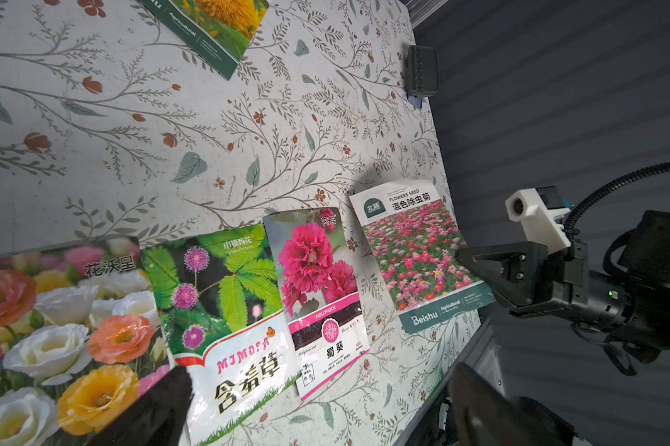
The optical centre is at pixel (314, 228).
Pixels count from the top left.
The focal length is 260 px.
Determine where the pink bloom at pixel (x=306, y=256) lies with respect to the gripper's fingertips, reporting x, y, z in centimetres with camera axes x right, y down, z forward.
-1.0, -2.4, 19.3
